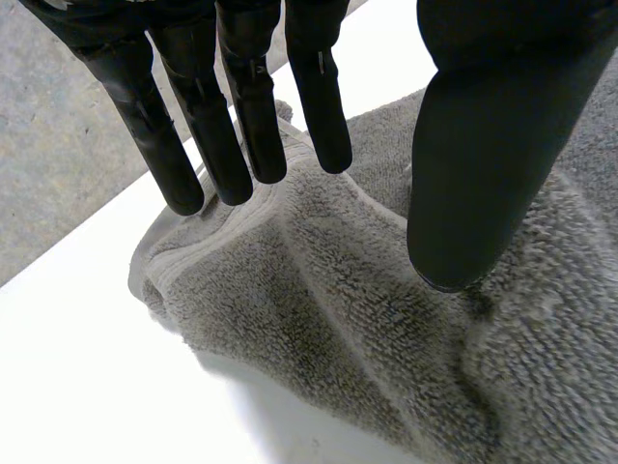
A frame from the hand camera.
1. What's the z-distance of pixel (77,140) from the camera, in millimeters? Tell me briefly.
Its depth is about 563 mm.
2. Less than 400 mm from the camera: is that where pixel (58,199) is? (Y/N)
N
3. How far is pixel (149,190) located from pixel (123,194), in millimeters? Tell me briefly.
roughly 85 mm
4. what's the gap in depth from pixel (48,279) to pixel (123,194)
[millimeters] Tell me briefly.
Roughly 124 mm farther from the camera.
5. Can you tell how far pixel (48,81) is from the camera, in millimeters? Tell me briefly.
Roughly 525 mm from the viewpoint.
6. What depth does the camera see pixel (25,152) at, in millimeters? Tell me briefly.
Approximately 531 mm.
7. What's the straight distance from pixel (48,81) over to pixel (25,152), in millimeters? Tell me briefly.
roughly 104 mm
